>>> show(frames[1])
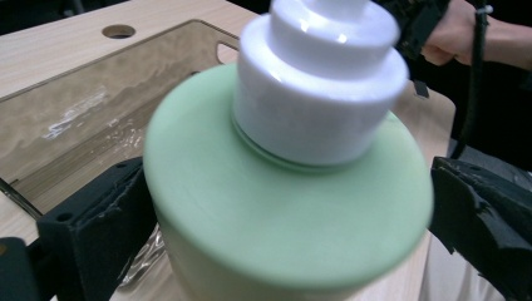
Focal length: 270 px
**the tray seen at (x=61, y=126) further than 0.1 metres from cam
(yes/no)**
Yes

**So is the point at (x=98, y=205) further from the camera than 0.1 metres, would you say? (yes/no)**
No

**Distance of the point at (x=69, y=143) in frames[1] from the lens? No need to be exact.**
0.27 metres

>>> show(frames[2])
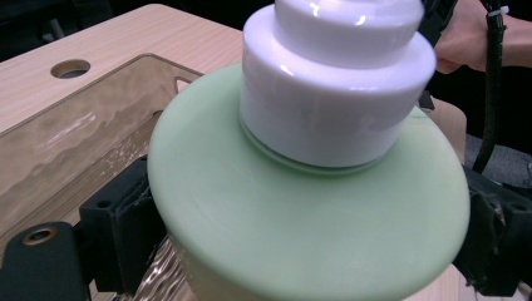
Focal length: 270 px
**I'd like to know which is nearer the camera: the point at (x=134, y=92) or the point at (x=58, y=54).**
The point at (x=134, y=92)

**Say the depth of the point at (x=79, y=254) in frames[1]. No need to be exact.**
0.06 metres

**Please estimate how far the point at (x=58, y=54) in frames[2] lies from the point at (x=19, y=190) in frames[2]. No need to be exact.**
0.27 metres

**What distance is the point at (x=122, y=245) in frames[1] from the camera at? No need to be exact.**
0.07 metres

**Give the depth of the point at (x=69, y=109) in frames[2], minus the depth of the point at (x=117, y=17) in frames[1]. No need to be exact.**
-0.23 metres

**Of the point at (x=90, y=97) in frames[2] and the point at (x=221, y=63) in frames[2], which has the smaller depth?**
The point at (x=90, y=97) in frames[2]

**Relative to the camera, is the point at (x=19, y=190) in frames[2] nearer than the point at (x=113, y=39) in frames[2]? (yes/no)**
Yes

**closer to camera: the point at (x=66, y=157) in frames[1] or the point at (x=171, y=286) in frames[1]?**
The point at (x=171, y=286) in frames[1]

